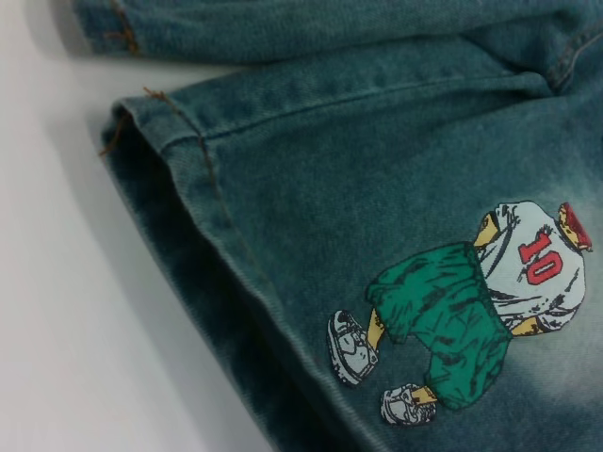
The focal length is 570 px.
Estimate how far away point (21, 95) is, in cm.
17.7
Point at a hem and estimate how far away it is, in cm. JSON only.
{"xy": [178, 188], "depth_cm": 18.3}
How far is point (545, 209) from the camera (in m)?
0.283
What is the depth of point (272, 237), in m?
0.202
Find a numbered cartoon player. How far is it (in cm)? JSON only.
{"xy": [471, 300], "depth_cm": 24.1}
